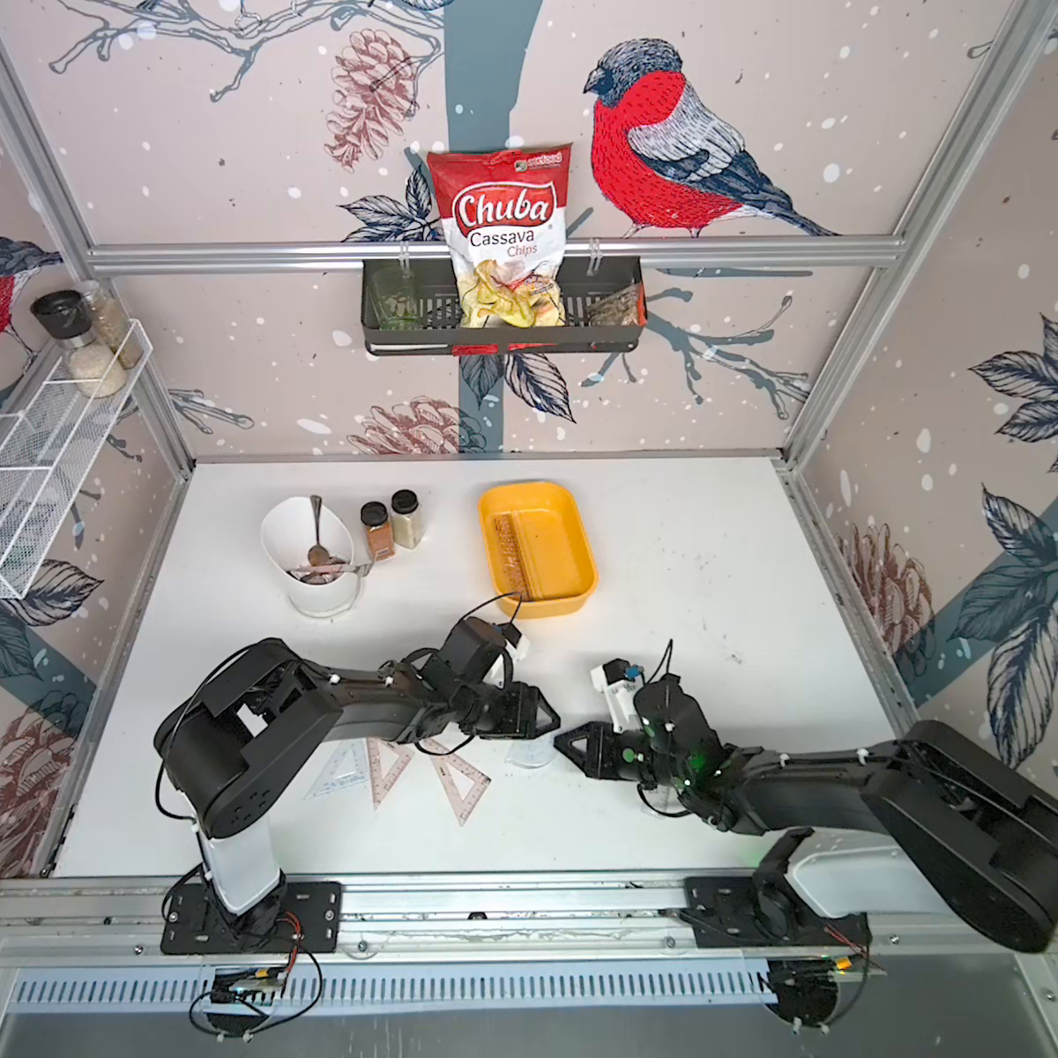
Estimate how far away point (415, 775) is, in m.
0.856
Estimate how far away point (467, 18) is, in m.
0.764
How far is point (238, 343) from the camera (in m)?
1.093
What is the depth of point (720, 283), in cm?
102.9
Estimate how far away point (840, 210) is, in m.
0.923
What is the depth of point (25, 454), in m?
0.794
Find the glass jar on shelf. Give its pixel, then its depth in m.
(111, 322), 0.861 m
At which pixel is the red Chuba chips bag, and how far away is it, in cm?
(502, 212), 81.8 cm
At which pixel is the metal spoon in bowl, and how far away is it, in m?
(318, 555), 1.030 m
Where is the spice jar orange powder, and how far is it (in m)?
(381, 535), 1.040 m
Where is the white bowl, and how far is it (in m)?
(286, 526), 0.916 m
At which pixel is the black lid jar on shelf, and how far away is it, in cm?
(66, 315), 78.6 cm
